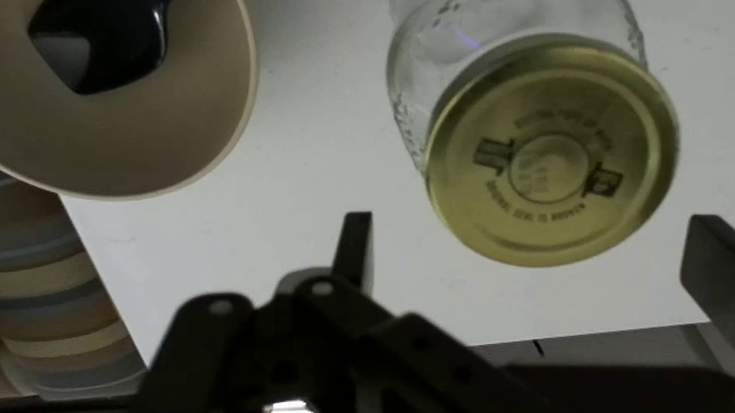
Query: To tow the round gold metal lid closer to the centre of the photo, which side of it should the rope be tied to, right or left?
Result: left
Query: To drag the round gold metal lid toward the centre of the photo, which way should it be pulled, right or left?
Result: left
